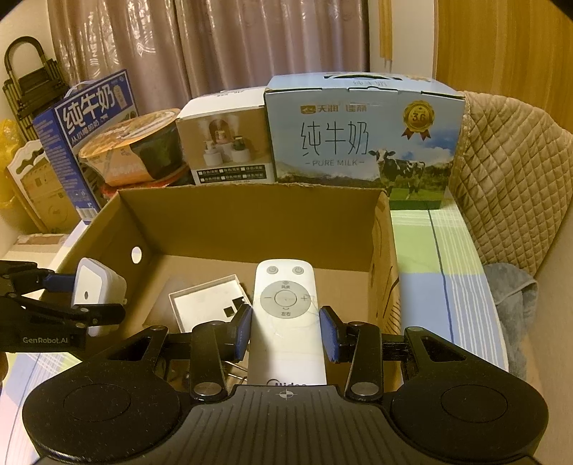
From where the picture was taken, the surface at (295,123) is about 32 cm away.
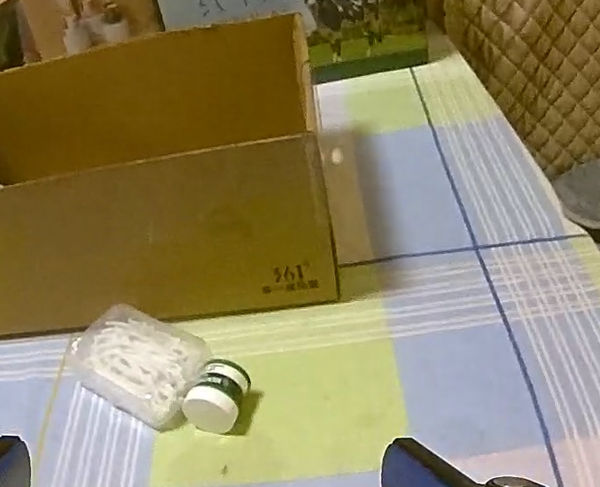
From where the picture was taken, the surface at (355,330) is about 43 cm away.
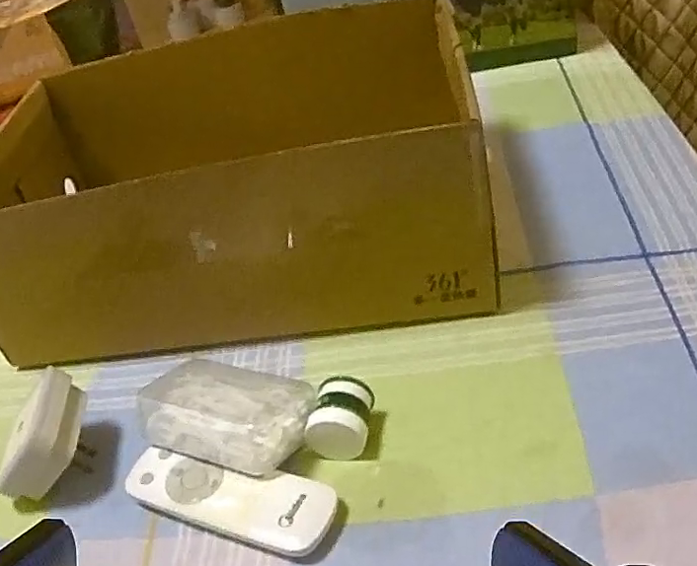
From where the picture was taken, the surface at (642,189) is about 51 cm away.
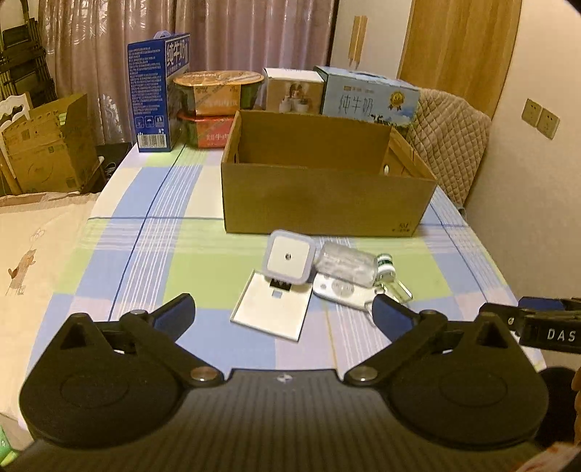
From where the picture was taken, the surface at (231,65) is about 135 cm away.
